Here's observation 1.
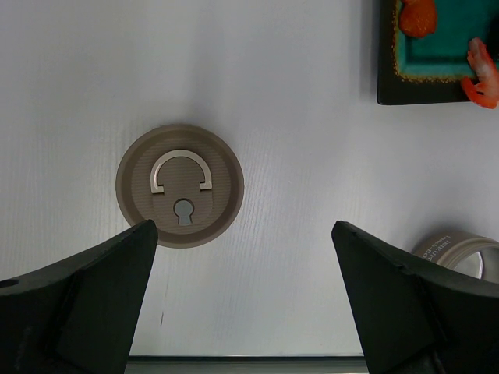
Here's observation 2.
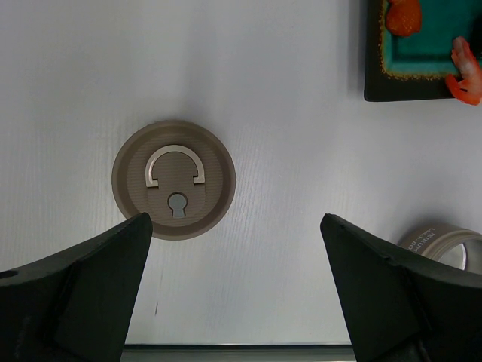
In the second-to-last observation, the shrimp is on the right.
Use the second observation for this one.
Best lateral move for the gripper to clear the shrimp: left.
